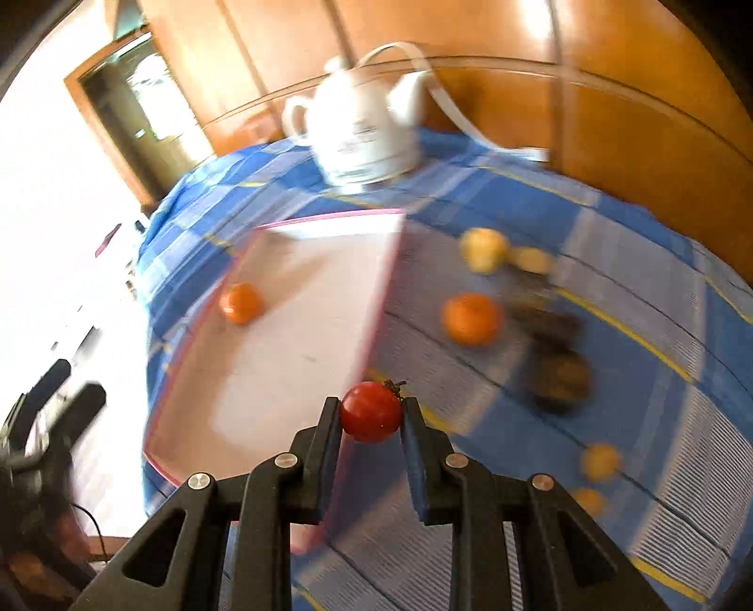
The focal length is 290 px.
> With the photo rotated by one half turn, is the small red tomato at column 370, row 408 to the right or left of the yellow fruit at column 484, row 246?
Right
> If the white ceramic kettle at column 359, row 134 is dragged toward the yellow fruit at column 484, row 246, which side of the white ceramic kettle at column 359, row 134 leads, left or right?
Right
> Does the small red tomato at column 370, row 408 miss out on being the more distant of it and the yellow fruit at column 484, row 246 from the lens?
Yes
